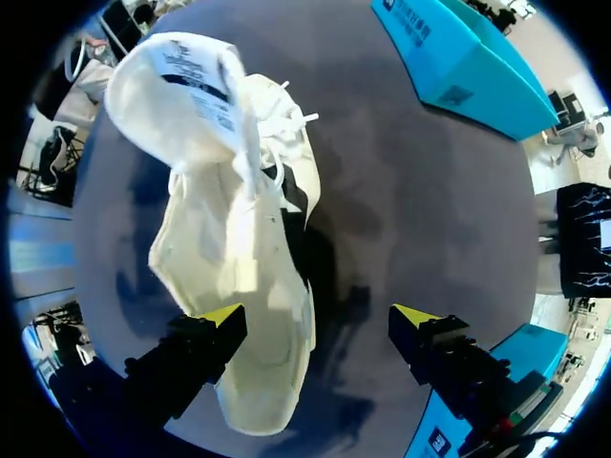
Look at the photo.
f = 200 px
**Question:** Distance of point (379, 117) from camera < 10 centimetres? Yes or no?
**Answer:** No.

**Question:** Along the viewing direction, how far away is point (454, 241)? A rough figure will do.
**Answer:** That's 21 centimetres.

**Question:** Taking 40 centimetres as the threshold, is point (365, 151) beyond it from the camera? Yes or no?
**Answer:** No.

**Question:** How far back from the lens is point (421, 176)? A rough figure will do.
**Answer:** Looks like 21 centimetres.

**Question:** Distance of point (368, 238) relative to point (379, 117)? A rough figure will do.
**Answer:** They're about 15 centimetres apart.

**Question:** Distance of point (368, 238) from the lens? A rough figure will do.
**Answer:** Roughly 20 centimetres.

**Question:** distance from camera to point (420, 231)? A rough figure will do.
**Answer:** 21 centimetres or so.

